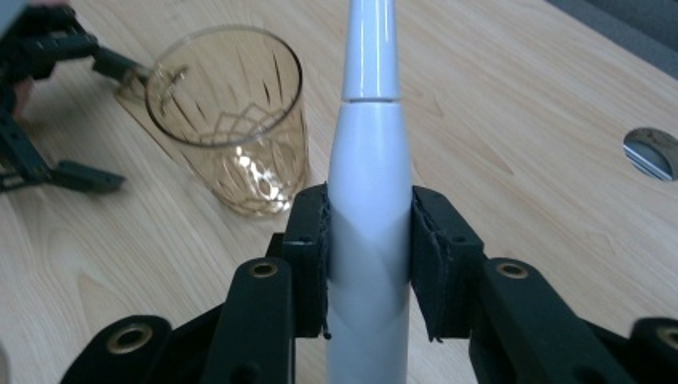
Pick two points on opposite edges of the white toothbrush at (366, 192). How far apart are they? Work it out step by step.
Real size ≈ 2.2 cm
Opposite edges: (328, 192), (411, 192)
Size in the image = 411 - 328 = 83 px
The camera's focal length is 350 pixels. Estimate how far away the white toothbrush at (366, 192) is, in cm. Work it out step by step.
Depth = focal length · real size / size in the image = 350 · 2.2 / 83 = 9.3 cm
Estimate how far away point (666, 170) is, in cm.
26.8
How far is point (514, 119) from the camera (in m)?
0.29
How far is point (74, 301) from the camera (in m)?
0.22
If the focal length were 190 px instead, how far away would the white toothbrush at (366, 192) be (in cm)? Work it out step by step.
Depth = focal length · real size / size in the image = 190 · 2.2 / 83 = 5.0 cm
